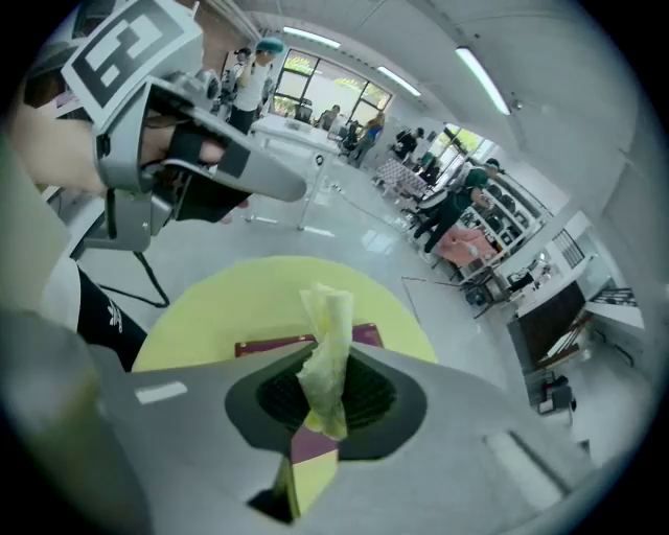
The book @ x=259, y=346 lies at a distance from the worktop @ x=206, y=312 of about 0.11 m.
When the book @ x=259, y=346 and the worktop @ x=206, y=312 are compared by camera distance, the farther is the worktop.
Point x=452, y=286 and point x=454, y=292 are 0.09 m apart.
The depth of point x=400, y=270 is 1.81 m.
Point x=452, y=286 sits 2.17 m from the camera.
